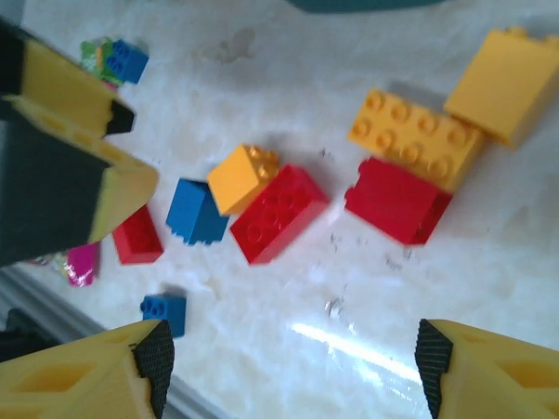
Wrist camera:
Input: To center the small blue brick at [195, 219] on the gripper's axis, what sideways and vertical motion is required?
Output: It's 69 millimeters left and 52 millimeters down in the gripper's frame.
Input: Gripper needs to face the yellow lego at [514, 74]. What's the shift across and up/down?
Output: Right: 92 millimeters, then up: 54 millimeters.
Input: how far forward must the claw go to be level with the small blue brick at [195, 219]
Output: About 157 millimeters.
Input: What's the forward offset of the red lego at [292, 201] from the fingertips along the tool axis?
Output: About 133 millimeters.
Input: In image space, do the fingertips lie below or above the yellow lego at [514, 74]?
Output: The fingertips appear below the yellow lego at [514, 74] in the camera image.
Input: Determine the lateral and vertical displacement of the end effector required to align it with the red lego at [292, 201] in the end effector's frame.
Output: Aligning the claw with the red lego at [292, 201] in gripper coordinates takes 1 millimeter left and 26 millimeters down.
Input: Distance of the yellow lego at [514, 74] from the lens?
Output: About 150 millimeters.
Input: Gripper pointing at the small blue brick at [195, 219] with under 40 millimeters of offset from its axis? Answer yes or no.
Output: No.
